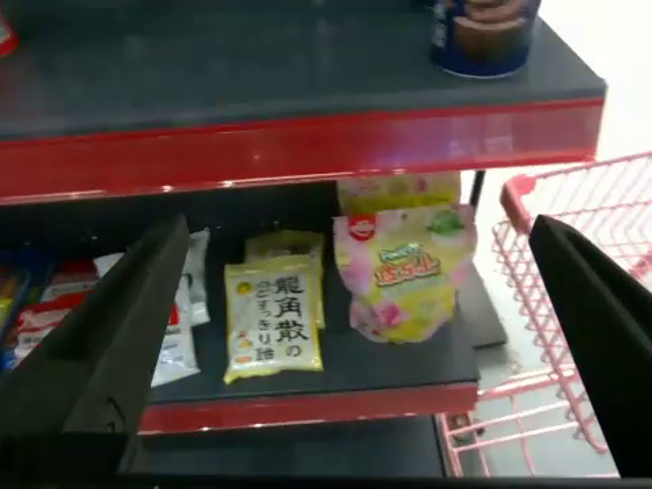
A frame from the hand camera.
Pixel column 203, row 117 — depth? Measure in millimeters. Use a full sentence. Pixel column 203, row 117 has a depth from the camera of 280 millimeters.
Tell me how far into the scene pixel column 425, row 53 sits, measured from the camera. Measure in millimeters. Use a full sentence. Seen from the camera, pixel column 425, row 53 lies at a depth of 317 millimeters.
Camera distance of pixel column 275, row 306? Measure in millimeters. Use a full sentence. Along the camera's viewing axis, pixel column 275, row 306 is 646 millimeters out.
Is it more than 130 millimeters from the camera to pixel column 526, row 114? Yes
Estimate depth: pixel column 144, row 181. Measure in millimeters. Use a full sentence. In camera coordinates, pixel column 144, row 181 has a depth of 289 millimeters.
